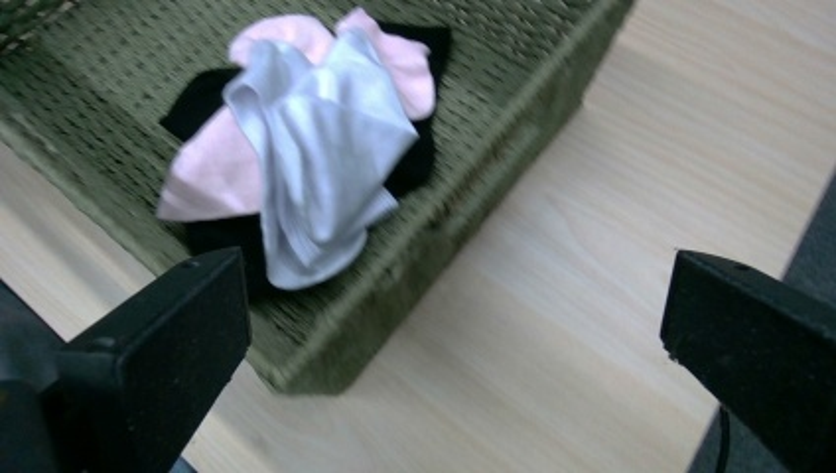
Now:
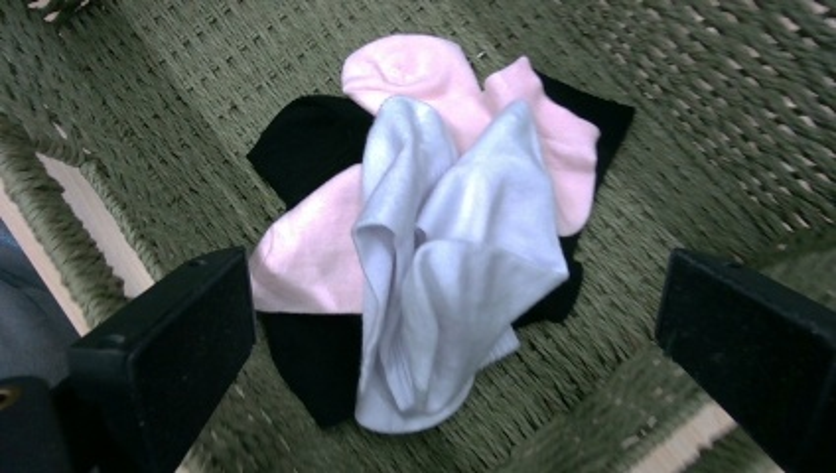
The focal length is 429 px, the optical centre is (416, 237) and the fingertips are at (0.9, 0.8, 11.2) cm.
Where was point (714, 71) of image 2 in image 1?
out of view
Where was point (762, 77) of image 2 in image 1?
out of view
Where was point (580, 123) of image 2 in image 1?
[411, 44]
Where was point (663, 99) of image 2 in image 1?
[470, 19]
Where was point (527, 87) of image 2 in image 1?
[365, 25]
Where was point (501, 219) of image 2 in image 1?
[354, 101]
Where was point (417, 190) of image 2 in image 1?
[278, 81]
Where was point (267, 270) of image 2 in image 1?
[179, 181]
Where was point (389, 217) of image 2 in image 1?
[252, 82]
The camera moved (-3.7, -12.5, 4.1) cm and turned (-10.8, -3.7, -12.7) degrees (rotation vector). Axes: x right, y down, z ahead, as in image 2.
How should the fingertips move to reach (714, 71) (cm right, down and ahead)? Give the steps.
Match in image 1: out of view, so can't triangulate
Depth by eye ≈ 19.7 cm
Right of the camera ≈ 13.9 cm
Down from the camera ≈ -7.7 cm
From the fingertips = (right, down, depth) - fingertips = (13.9, -7.7, 19.7) - (0.9, 0.8, 11.2) = (13.0, -8.5, 8.5) cm
Between the fingers? no
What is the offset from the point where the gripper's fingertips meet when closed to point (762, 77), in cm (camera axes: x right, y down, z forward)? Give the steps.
Match in image 1: out of view, so can't triangulate
Depth by eye ≈ 18.1 cm
Right of the camera = (x - centre x) · depth / focal length = (762 - 416) · 18.1 / 429 = 14.6 cm
Down from the camera = (y - centre y) · depth / focal length = (77 - 237) · 18.1 / 429 = -6.8 cm
From the fingertips = (right, down, depth) - fingertips = (14.6, -6.8, 18.1) - (0.9, 0.8, 11.2) = (13.7, -7.6, 6.9) cm
Between the fingers? no
